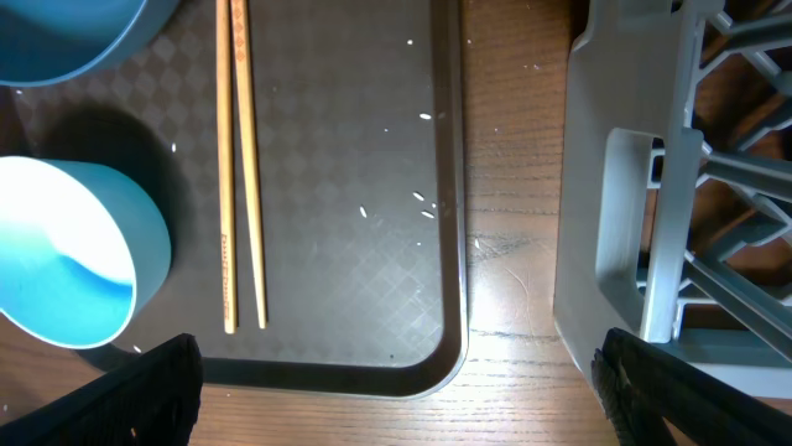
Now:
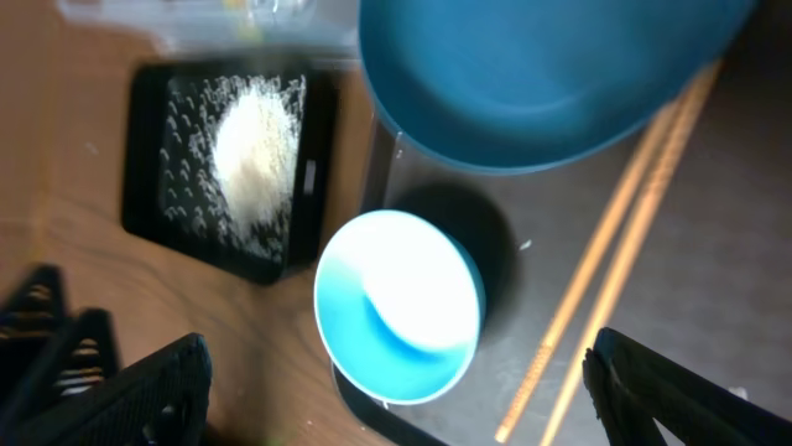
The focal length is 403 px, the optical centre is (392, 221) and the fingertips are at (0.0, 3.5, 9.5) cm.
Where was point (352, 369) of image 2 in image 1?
[60, 334]
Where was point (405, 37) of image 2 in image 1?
out of view
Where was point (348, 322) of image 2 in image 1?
[47, 289]
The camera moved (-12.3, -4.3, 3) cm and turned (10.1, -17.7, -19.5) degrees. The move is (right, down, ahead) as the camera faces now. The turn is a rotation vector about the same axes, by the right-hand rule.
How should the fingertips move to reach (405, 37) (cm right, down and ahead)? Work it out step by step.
Match in image 1: out of view, so can't triangulate
Depth by eye ≈ 27.2 cm
Right of the camera = (x − centre x) × depth ÷ focal length = (405 − 392) × 27.2 ÷ 403 = 0.9 cm
Down from the camera = (y − centre y) × depth ÷ focal length = (37 − 221) × 27.2 ÷ 403 = -12.4 cm
From the fingertips = (right, down, depth) − fingertips = (0.9, -12.4, 27.2) − (0.0, 3.5, 9.5) = (0.9, -15.9, 17.7) cm
Would the fingertips close on that exact spot? no
